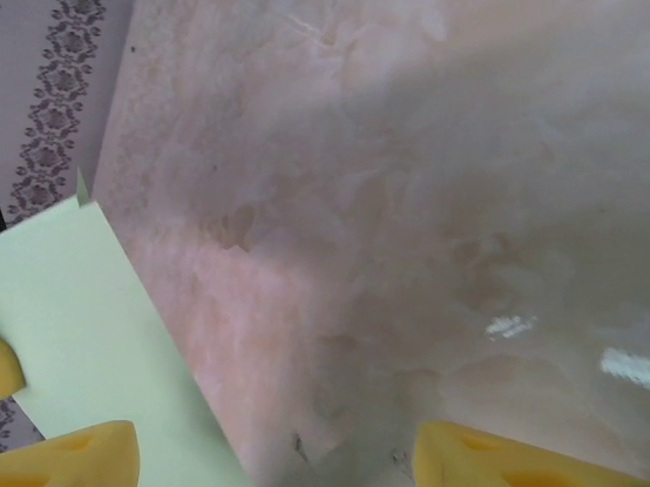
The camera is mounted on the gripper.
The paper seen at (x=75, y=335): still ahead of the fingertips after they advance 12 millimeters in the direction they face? yes
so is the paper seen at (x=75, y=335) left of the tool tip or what yes
